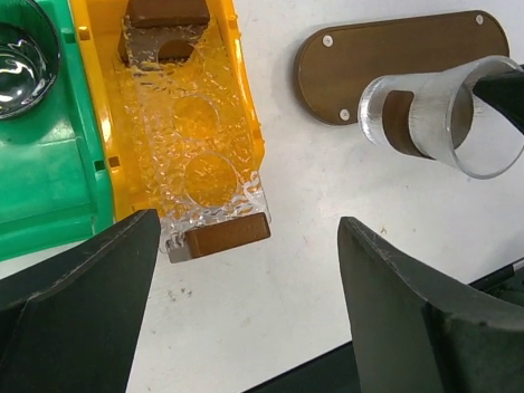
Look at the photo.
How far ahead, along the approach direction, is the yellow bin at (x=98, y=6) from the gripper fingers? Report lengths in centimeters.
Answer: 20.0 centimeters
How far is the yellow bin displaced sideways from the gripper fingers? Report lengths in centimeters.
Answer: 11.2 centimeters left
